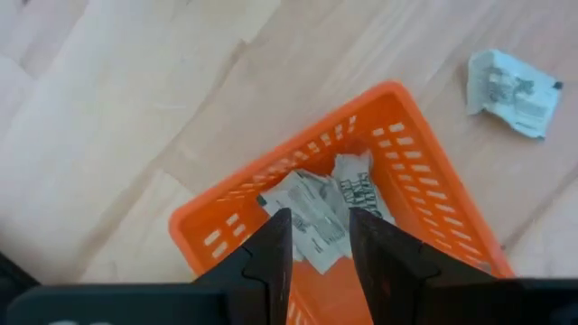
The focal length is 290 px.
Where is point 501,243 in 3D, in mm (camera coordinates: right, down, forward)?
(125, 46, 172)

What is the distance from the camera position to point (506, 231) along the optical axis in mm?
171

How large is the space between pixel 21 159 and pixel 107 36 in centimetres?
9.8

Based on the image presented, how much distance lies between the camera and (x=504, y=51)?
0.161 metres

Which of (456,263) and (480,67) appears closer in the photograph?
(456,263)

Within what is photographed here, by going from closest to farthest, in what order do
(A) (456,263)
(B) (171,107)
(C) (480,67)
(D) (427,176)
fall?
(A) (456,263) < (D) (427,176) < (C) (480,67) < (B) (171,107)

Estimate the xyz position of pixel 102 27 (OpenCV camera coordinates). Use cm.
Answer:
(-11.4, -8.3, 17.4)

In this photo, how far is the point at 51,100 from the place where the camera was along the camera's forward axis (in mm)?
182

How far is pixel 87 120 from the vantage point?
0.595 ft

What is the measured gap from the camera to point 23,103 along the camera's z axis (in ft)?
0.601

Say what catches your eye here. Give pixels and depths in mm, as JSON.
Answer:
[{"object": "orange bin", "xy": [424, 184], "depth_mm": 137}]

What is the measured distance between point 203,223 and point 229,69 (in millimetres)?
91

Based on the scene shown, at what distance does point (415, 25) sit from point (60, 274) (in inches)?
10.79

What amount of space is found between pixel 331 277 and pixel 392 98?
0.373 ft

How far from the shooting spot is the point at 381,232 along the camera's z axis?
0.082m

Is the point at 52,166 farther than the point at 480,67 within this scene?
Yes

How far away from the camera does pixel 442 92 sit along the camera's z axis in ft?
0.542

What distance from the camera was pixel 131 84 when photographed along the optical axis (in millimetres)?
177
